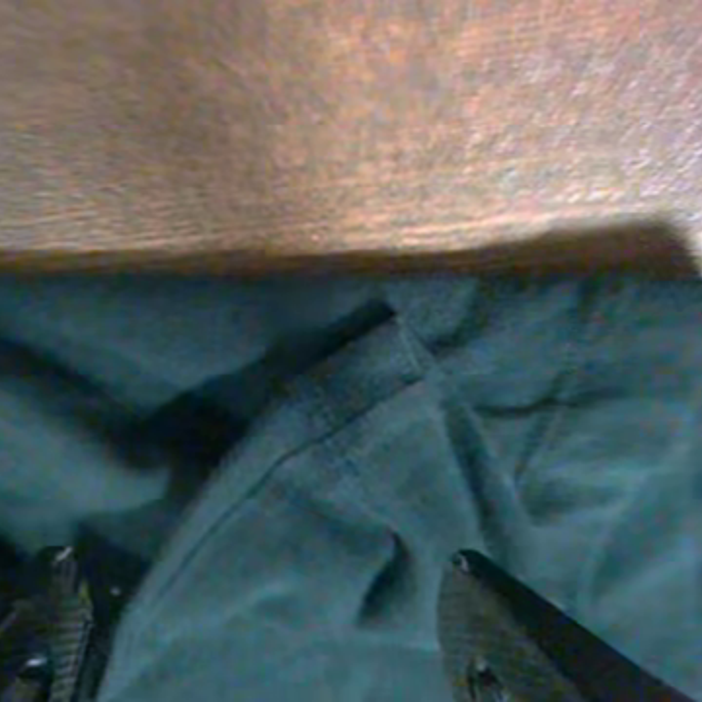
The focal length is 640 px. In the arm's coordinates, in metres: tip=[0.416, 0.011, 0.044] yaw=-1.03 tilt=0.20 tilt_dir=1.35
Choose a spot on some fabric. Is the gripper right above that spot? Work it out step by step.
Fabric: at (272, 437)
Going straight down, the gripper lands at: (291, 444)
Gap right in the image ≈ -0.004 m
Gap up in the image ≈ 0.001 m
Image right, in the arm's axes = (cos(yaw), sin(yaw)) = (cos(-1.03), sin(-1.03)) = (0.515, -0.857)
Image up, in the arm's axes = (-sin(yaw), cos(yaw)) = (0.857, 0.515)
Move = gap right * image right + gap up * image up = -0.004 * (0.515, -0.857) + 0.001 * (0.857, 0.515) = (-0.001, 0.004) m
New position = tip + move = (0.416, 0.011) + (-0.001, 0.004) = (0.415, 0.015) m
Length of the move = sqrt((-0.001)^2 + 0.004^2) = 0.004 m
Lined up (within 0.02 m)? 0.004 < 0.02, so yes
